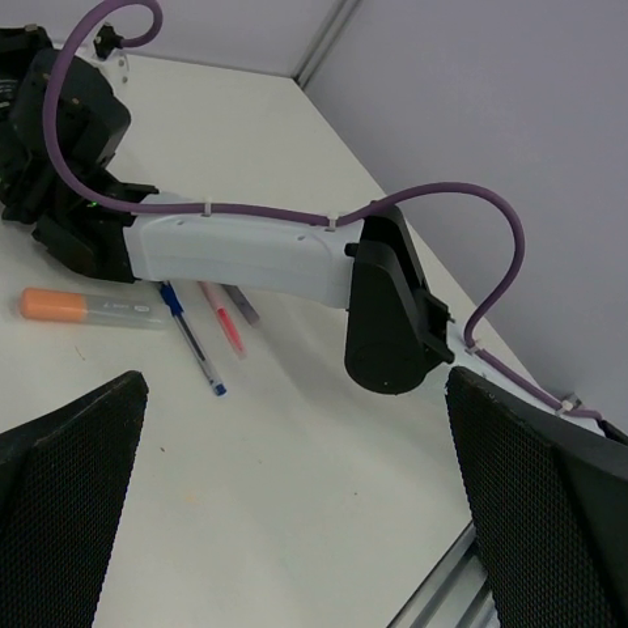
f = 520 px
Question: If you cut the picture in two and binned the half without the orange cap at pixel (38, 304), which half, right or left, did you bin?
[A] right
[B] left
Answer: A

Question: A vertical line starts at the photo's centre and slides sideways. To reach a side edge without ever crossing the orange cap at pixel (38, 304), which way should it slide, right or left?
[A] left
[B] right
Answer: B

